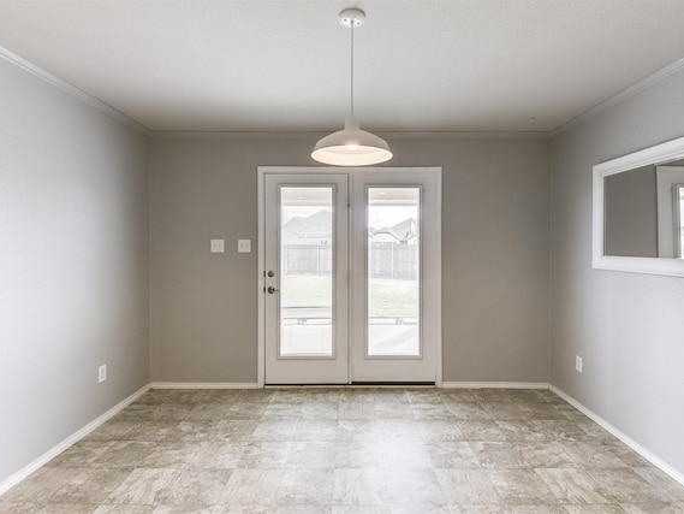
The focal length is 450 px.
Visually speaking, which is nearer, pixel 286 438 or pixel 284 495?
pixel 284 495

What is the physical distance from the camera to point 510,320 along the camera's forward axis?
4.16m

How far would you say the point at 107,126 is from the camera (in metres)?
3.51

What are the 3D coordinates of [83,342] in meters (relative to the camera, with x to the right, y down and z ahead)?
(-1.81, 0.60, 3.22)

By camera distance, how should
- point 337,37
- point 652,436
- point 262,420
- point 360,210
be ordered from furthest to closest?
point 360,210 → point 262,420 → point 652,436 → point 337,37

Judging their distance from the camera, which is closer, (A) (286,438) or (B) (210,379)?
(A) (286,438)

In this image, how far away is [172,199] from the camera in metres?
4.20

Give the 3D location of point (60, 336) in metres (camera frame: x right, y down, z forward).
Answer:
(-1.81, 0.51, 2.96)

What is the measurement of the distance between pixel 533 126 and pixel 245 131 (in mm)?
2532

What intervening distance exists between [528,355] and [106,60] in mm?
4012

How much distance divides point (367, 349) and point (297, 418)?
1019 mm

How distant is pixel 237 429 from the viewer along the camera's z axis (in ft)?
10.7

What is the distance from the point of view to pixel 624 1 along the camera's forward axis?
194cm

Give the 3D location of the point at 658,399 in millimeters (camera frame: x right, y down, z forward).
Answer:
(1919, 861, 2683)

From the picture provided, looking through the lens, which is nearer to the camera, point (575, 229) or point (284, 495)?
point (284, 495)

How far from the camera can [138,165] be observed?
4011 millimetres

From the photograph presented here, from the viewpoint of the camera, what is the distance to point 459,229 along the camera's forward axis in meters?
4.16

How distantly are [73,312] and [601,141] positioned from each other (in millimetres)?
3939

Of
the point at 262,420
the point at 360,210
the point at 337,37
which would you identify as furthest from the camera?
the point at 360,210

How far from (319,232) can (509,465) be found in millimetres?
2429

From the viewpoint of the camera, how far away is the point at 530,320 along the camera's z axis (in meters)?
4.16

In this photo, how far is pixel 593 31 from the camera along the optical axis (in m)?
2.20

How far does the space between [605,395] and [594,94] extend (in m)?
2.14
